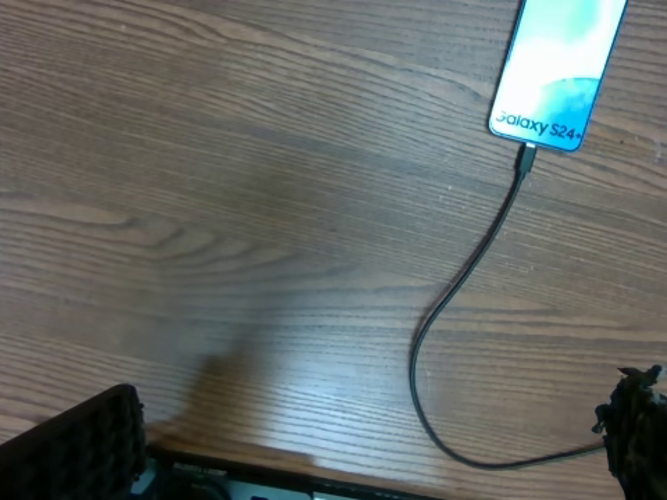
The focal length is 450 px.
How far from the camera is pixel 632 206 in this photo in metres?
0.354

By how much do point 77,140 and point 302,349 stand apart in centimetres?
24.3

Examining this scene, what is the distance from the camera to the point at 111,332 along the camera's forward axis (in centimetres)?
39.4

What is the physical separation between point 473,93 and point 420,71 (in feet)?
0.145

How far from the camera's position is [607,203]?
355mm

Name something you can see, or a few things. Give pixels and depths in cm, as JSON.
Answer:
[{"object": "charger", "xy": [474, 261], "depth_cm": 36.5}]

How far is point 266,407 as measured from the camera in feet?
1.330

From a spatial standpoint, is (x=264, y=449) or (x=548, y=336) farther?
(x=264, y=449)

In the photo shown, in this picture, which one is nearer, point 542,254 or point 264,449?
point 542,254

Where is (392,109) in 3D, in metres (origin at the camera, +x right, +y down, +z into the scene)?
(0.046, -0.108, 0.345)

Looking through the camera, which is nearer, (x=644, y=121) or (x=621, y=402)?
(x=621, y=402)

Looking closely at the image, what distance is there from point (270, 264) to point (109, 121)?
16.4 cm

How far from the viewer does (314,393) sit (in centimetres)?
40.1

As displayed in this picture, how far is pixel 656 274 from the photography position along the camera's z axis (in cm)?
36.6

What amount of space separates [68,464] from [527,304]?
0.367m

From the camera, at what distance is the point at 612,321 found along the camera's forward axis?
14.83 inches

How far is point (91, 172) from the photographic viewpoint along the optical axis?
365 mm

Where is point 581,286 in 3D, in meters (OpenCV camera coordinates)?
(0.212, 0.031, 0.371)
